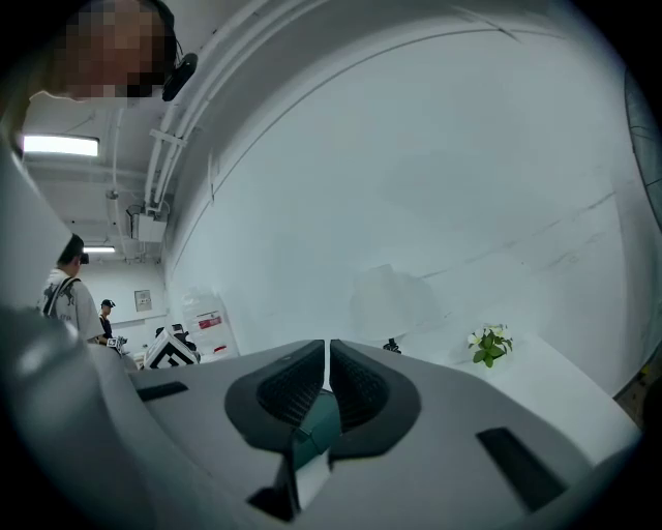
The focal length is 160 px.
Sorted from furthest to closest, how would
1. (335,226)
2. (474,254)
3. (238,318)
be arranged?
(238,318), (335,226), (474,254)

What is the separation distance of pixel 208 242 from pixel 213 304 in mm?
590

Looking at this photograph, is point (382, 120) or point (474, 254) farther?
point (382, 120)

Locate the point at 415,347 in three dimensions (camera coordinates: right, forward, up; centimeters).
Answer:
(28.6, 45.2, -29.2)

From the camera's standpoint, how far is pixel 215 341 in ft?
3.10

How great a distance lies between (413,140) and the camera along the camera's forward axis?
437 millimetres

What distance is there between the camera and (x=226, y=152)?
47.09 inches

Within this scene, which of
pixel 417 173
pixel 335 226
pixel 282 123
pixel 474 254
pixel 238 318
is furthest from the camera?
pixel 238 318

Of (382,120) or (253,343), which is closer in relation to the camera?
(382,120)

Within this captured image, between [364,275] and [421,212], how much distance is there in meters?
0.28

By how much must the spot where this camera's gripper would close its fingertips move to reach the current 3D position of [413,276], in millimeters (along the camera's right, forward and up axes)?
(270, 356, 2)

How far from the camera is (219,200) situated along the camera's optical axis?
3.652 ft

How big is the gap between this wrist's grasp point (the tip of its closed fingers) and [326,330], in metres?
0.56

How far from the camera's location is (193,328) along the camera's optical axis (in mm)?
874

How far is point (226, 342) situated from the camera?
1.00 meters

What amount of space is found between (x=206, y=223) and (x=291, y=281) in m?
1.26

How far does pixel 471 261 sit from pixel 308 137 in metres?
0.86

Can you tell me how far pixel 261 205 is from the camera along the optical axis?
0.82m

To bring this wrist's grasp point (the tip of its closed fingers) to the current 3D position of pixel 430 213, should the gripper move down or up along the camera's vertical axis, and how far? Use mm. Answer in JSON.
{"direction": "up", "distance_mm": 201}

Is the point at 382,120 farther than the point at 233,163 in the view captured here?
No

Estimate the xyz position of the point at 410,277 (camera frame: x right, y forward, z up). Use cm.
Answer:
(25.4, 46.7, -5.4)

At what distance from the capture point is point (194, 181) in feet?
5.22

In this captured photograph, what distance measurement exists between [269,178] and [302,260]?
524 mm

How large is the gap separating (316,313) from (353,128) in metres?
0.81

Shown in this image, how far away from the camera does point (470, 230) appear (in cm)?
37.3

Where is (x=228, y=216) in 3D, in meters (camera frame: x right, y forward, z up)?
(-0.767, 1.023, 0.330)

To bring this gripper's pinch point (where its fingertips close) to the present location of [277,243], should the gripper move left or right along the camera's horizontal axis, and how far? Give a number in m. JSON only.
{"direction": "left", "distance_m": 0.256}
